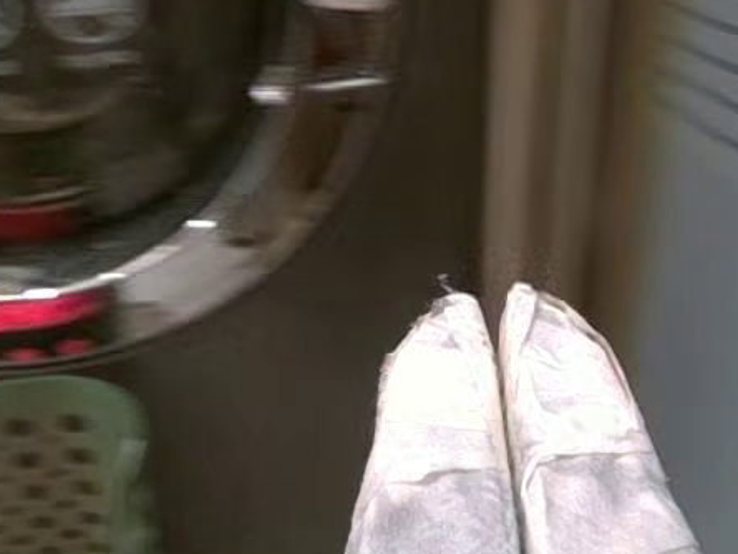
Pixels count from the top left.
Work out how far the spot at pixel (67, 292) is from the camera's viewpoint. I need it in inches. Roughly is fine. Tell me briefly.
That's 30 inches.
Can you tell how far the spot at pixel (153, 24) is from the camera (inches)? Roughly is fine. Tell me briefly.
Looks like 27 inches.
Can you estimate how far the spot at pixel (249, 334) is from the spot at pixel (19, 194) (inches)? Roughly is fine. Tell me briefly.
The distance is about 8 inches.
